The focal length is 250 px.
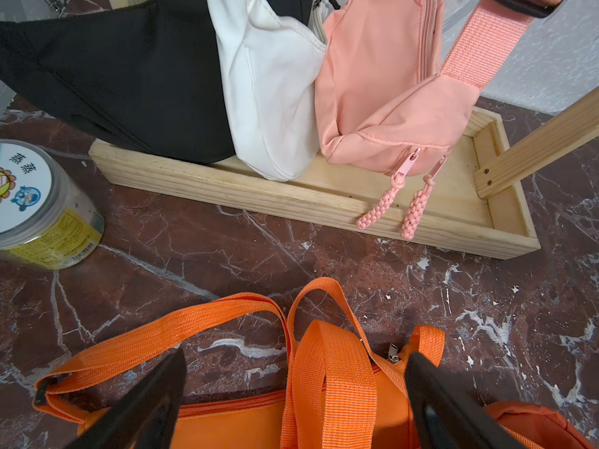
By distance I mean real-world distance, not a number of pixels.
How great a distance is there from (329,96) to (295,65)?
3.58 inches

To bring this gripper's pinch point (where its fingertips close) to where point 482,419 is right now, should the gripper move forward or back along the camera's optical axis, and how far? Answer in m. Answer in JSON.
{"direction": "back", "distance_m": 0.031}

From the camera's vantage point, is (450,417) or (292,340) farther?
(292,340)

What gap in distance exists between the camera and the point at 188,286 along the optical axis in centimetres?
27.2

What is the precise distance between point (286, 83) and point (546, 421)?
417 mm

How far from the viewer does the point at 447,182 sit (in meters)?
0.426

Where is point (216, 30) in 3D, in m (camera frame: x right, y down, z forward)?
(-0.051, -0.112, 0.153)

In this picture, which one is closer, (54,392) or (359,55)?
(54,392)

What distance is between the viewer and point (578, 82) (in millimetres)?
576

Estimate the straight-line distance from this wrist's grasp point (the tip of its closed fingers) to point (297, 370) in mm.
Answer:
147

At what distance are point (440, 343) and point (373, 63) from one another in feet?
1.075

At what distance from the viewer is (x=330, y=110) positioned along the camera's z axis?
303 mm

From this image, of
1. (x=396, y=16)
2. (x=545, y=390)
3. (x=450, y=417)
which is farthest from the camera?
(x=545, y=390)

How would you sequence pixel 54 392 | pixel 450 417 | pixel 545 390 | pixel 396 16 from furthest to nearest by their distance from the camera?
pixel 545 390
pixel 396 16
pixel 54 392
pixel 450 417

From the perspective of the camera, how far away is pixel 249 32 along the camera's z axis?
0.168 m

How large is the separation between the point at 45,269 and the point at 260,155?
23.9 centimetres

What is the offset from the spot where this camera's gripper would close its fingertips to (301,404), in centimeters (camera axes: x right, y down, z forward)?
(0.3, 8.9, 11.3)

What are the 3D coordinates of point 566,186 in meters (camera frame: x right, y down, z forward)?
(0.536, -0.072, 0.516)

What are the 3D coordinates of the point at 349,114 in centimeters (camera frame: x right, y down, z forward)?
(6.2, -13.0, 31.8)

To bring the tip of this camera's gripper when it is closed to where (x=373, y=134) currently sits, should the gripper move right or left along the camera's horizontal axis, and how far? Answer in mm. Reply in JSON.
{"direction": "right", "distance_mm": 73}

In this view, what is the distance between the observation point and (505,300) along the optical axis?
37.4 cm

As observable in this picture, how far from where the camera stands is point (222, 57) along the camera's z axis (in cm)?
16.3

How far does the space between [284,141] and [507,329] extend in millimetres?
386

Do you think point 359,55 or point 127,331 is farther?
point 359,55

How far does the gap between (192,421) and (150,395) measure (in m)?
0.192

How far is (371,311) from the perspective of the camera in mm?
315

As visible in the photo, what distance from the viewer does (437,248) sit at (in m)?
0.376
